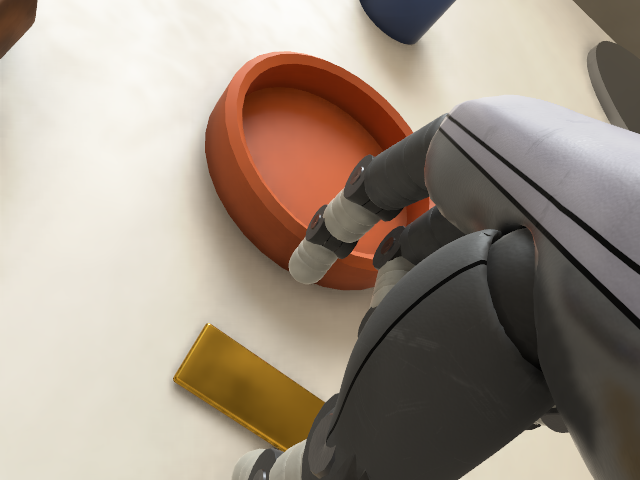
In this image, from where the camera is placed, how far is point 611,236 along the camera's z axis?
0.06m

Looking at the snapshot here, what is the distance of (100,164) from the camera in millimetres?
208

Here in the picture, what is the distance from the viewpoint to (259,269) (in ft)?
0.74

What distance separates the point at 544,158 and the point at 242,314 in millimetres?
152

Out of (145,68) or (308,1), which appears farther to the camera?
(308,1)

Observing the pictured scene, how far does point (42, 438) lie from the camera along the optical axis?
0.510ft

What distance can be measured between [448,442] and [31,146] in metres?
0.18

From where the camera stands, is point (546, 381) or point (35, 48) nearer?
point (546, 381)

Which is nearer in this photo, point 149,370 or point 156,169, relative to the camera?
point 149,370

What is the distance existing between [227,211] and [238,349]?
0.06 metres

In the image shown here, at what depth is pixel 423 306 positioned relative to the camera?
8.0cm

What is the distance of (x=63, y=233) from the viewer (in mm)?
187

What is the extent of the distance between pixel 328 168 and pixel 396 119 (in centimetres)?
5.4

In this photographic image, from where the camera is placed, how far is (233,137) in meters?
0.22

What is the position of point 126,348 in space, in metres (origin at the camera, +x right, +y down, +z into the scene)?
(-0.065, 0.037, 0.181)

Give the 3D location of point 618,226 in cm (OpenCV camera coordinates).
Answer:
(3.4, -0.2, 6.0)

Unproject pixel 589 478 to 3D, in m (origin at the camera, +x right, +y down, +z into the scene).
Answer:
(0.143, 0.127, 0.284)

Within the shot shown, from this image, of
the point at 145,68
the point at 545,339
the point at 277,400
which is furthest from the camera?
the point at 145,68

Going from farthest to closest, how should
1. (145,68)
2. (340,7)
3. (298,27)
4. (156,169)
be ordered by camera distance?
(340,7) → (298,27) → (145,68) → (156,169)

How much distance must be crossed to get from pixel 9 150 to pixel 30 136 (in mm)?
10

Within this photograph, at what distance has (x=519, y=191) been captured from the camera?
3.20 inches

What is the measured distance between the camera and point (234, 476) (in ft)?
0.47

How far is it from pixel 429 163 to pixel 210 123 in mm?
152
